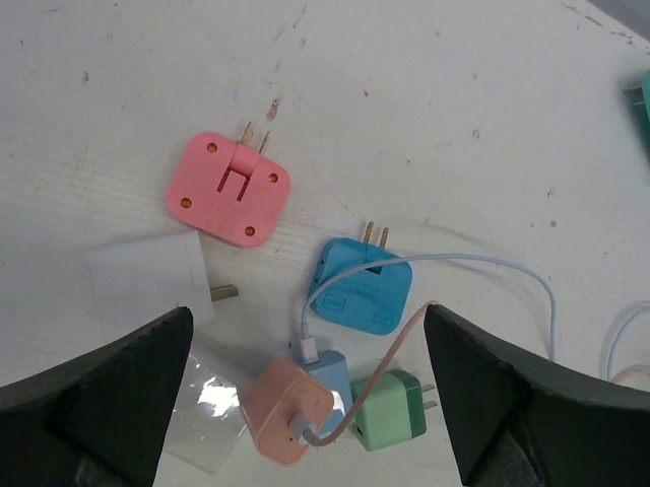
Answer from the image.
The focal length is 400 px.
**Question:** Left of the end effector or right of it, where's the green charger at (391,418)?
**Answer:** right

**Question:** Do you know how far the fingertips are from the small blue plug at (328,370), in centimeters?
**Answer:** 10.8 centimeters

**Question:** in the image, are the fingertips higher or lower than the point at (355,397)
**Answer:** higher

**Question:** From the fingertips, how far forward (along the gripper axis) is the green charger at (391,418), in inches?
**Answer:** 0.3 inches

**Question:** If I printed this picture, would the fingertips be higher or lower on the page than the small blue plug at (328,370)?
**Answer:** higher

